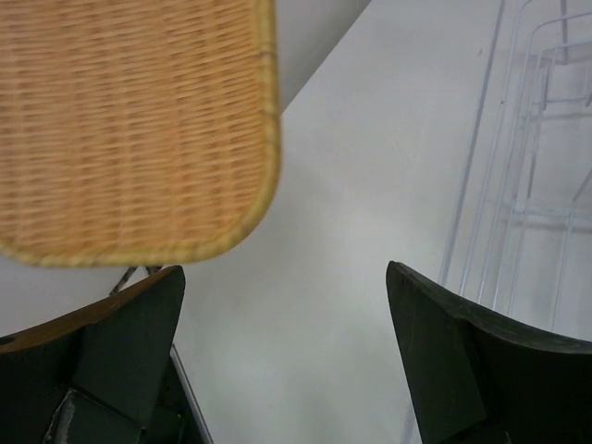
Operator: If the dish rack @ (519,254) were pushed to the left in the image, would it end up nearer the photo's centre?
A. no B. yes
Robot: B
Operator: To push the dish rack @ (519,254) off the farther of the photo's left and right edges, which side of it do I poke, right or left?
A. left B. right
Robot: B
